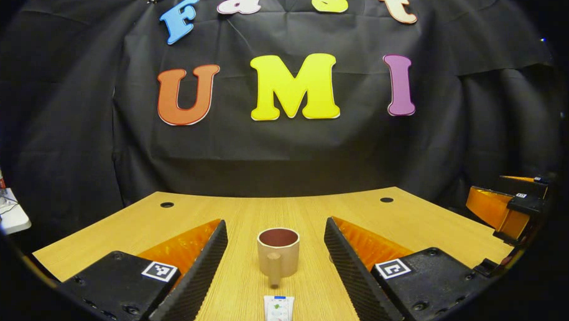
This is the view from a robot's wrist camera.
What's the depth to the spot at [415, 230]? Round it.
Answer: 0.39 metres
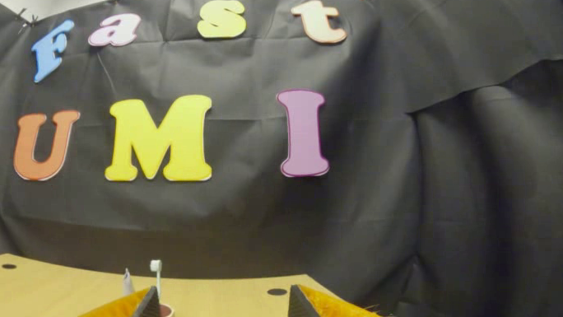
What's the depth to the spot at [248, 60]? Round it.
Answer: 0.87 metres
